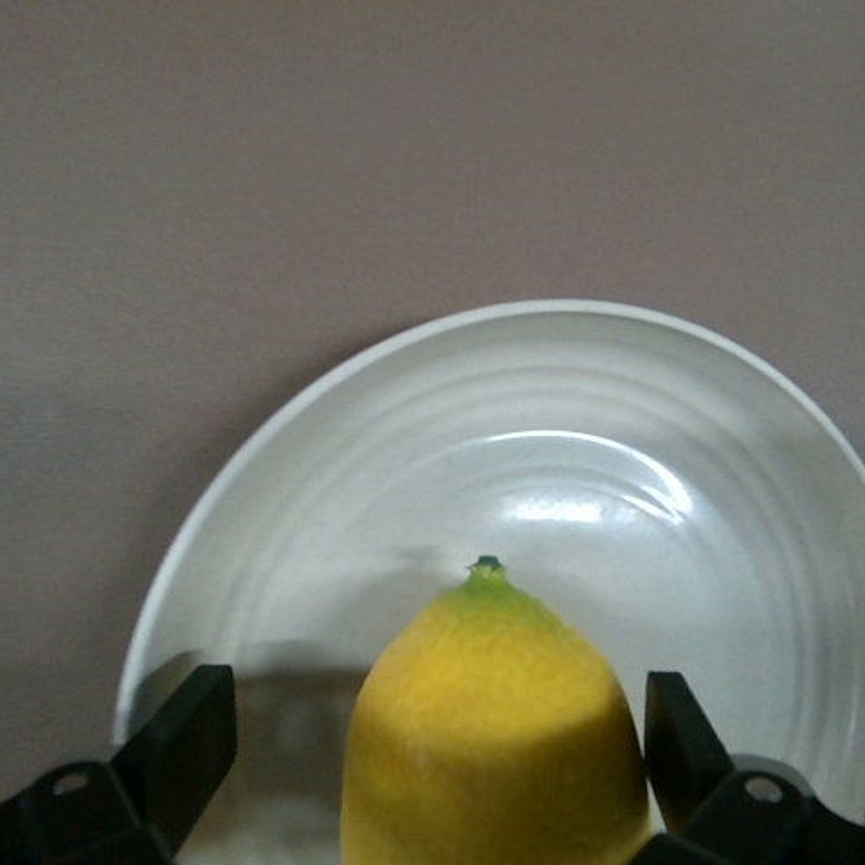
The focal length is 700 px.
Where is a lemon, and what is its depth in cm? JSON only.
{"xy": [494, 739], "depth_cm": 12.4}
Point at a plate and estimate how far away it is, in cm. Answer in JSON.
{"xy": [696, 539], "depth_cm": 18.3}
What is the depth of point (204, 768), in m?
0.137
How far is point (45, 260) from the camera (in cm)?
15.3
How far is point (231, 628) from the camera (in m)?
0.152
